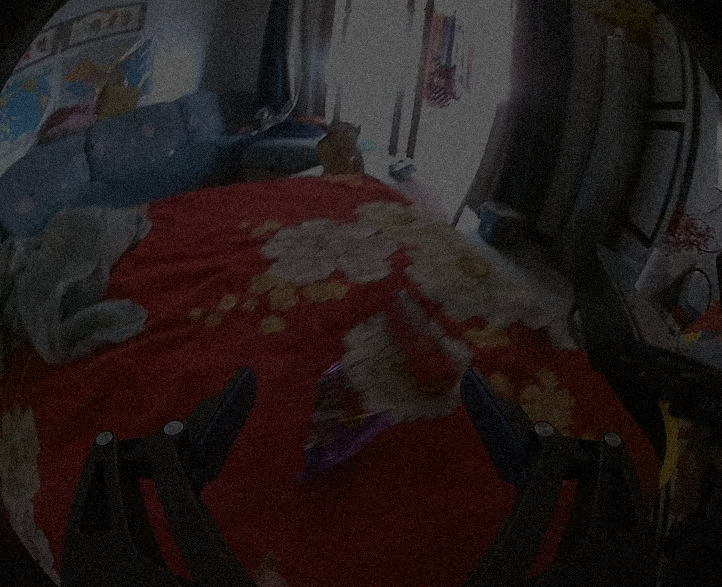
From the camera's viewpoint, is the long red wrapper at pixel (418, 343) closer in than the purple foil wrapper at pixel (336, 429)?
no
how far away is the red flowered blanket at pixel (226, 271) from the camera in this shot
10.9 inches
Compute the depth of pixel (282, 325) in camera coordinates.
9.0 inches
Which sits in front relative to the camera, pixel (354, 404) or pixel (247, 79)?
pixel (354, 404)
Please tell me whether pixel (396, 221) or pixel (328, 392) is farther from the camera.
pixel (396, 221)
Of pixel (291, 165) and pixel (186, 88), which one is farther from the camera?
pixel (186, 88)
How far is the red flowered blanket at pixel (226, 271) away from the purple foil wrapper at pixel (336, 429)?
8.3 inches
